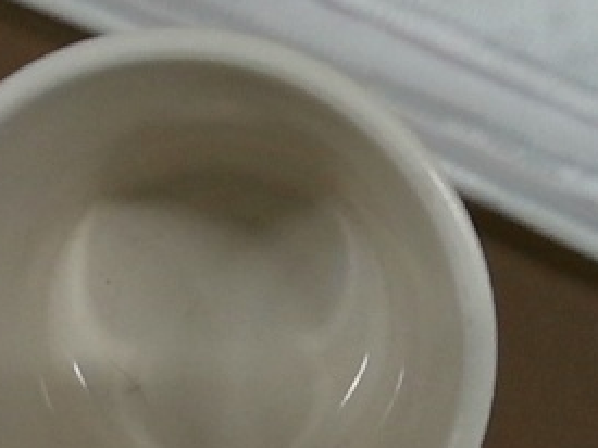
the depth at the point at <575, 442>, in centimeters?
25
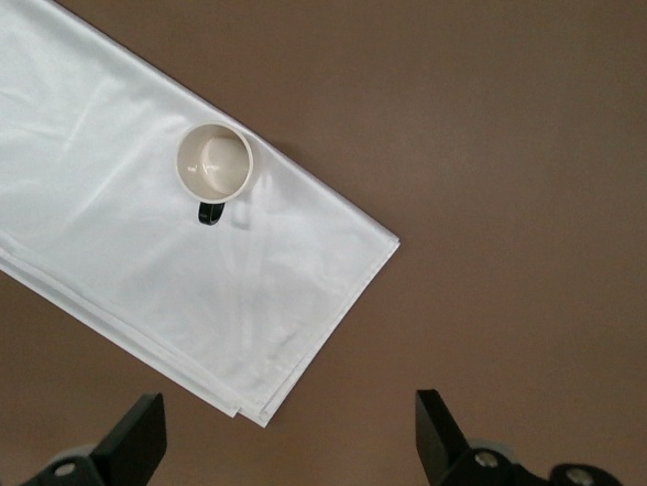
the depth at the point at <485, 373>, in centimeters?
60
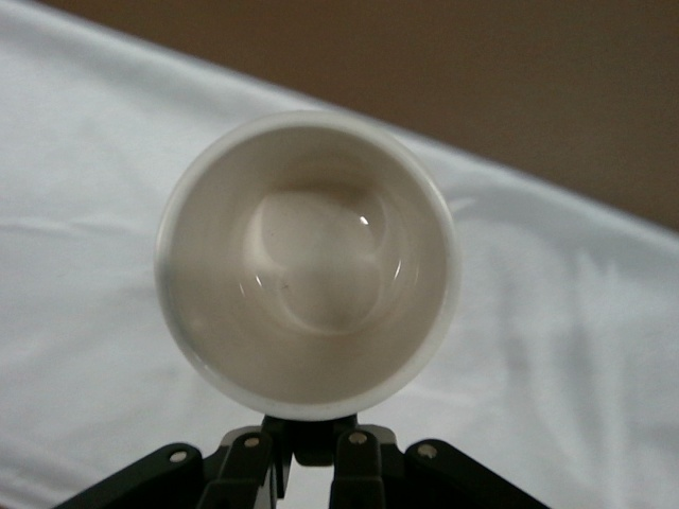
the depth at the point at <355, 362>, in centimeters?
15
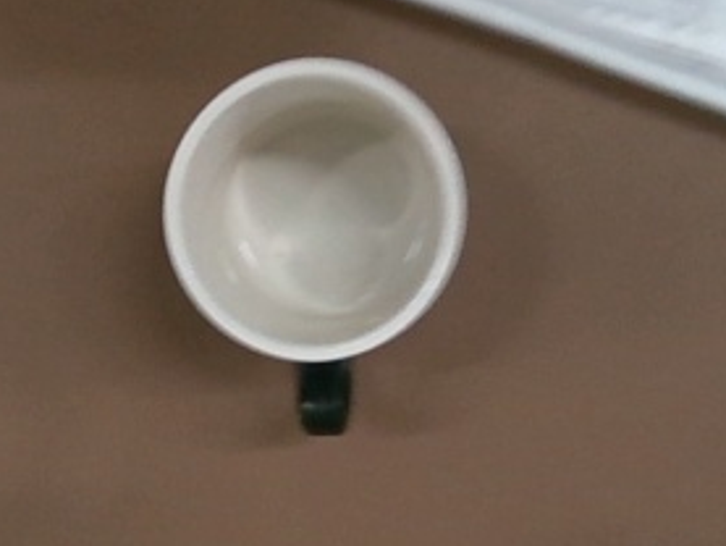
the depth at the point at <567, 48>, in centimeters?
39
